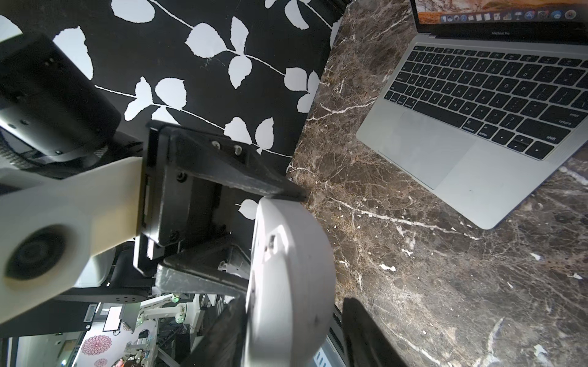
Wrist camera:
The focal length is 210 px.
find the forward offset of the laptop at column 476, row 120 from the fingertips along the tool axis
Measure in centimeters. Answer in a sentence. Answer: Depth-wise, along the approach, the laptop at column 476, row 120 lies in front of the fingers by 24.7 centimeters.
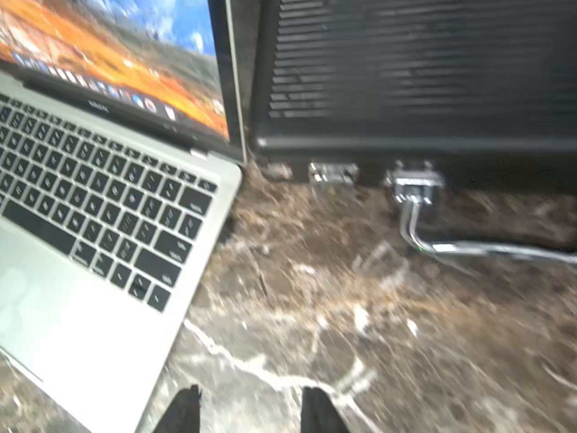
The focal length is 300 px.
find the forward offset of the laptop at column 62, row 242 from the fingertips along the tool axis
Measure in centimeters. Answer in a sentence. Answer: Depth-wise, along the approach, the laptop at column 62, row 242 lies in front of the fingers by 16.5 centimeters.
